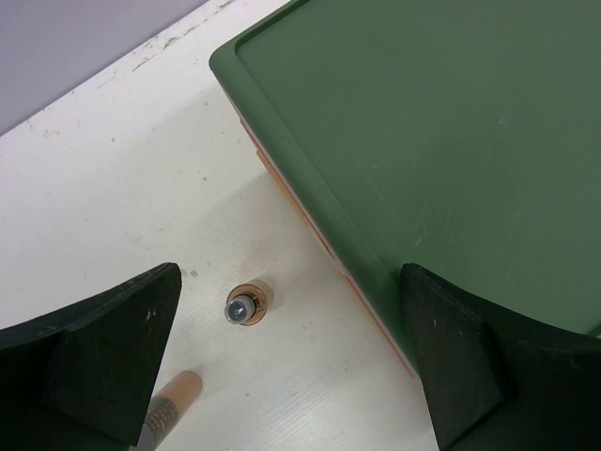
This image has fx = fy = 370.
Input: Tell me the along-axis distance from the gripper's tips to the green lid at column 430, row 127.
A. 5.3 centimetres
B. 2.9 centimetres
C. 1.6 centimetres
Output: A
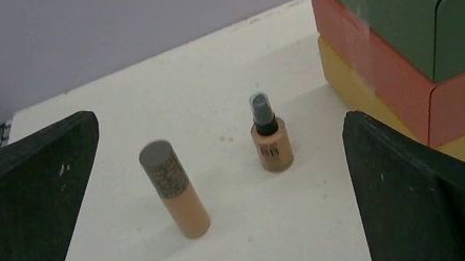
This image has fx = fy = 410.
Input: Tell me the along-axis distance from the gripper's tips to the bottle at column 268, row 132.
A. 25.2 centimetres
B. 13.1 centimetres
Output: B
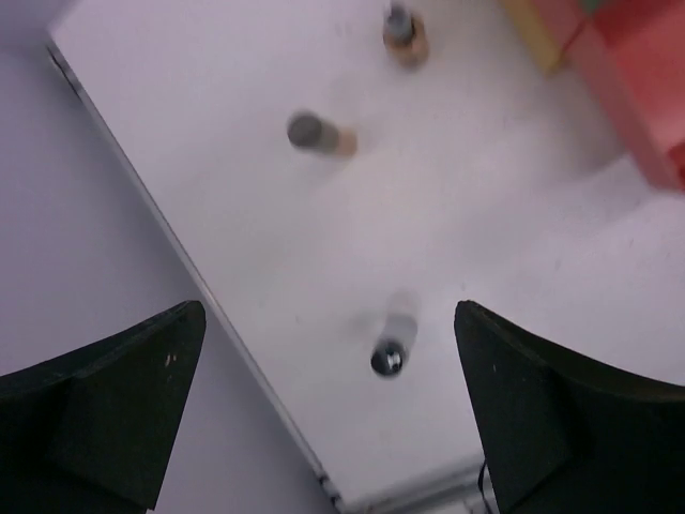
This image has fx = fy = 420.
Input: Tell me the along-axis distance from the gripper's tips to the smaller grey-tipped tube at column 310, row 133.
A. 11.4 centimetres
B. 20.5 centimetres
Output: B
